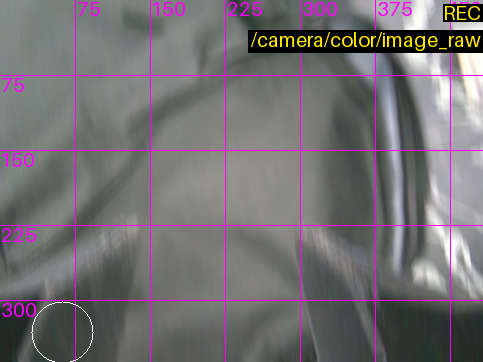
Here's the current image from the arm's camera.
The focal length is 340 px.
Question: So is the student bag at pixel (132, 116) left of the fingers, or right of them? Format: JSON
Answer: {"estimate": "left"}

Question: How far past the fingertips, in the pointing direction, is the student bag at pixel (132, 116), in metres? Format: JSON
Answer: {"estimate_m": 0.09}

